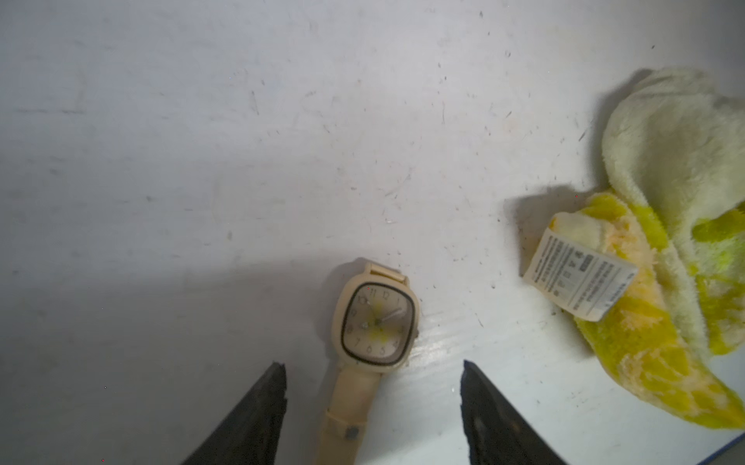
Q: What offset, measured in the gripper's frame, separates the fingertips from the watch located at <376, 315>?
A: 0.1 in to the right / 0.5 in up / 0.6 in forward
